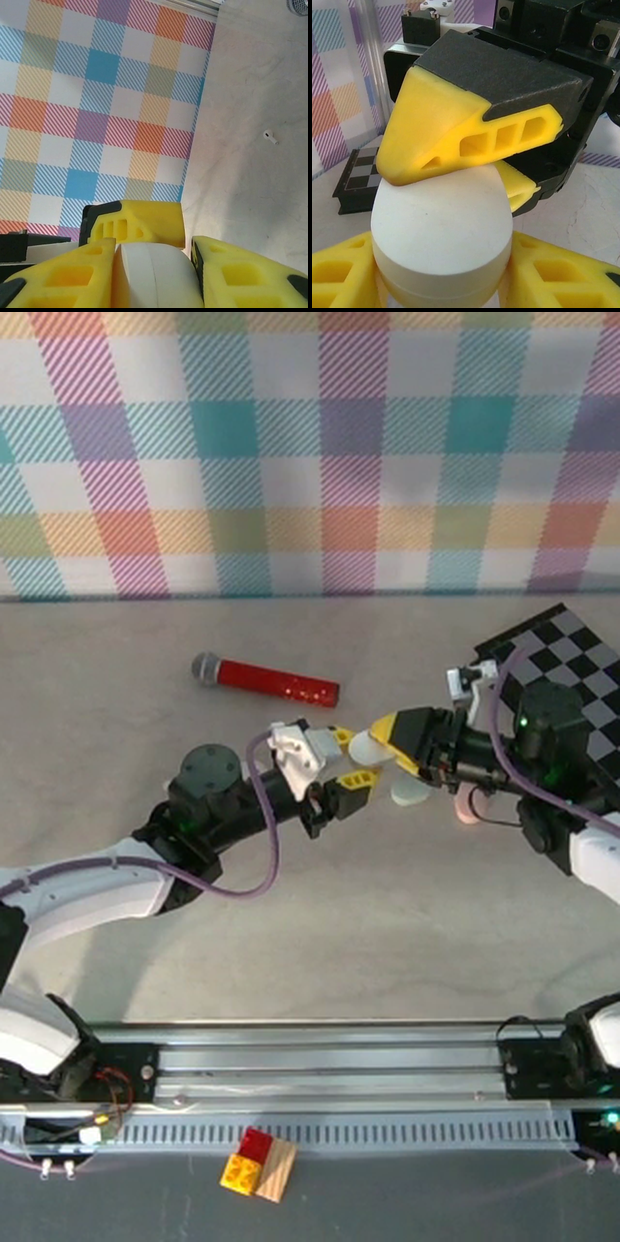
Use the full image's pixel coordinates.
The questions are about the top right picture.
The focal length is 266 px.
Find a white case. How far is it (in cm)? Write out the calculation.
Position in the image: (441, 220)
Opposite edges: (373, 251), (512, 232)
Size in pixels = √((512 − 373)² + (251 − 232)²) = 140 px
Physical size ≈ 3.5 cm
Depth = focal length × physical size / size in pixels = 266 × 3.5 / 140 = 6.7 cm
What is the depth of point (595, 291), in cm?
5.3
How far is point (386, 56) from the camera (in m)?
0.17
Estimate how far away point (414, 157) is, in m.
0.08
